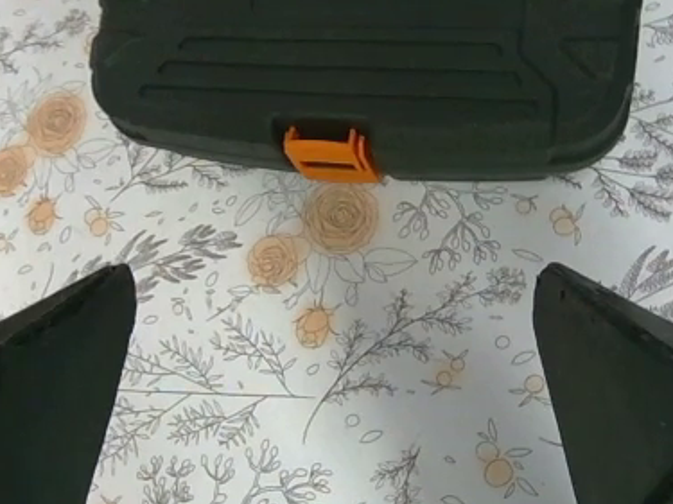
**Question:** is the orange latch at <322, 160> too far away for the fingertips if they can only reach 10 cm? Answer yes or no.
**Answer:** yes

**Question:** Along the horizontal axis, is the gripper to the left of the case at <406, 17>? Answer yes or no.
**Answer:** yes

**Question:** Judging by the image, which way, down or up, should the case at <406, 17> go to reach the orange latch?
**Answer:** down

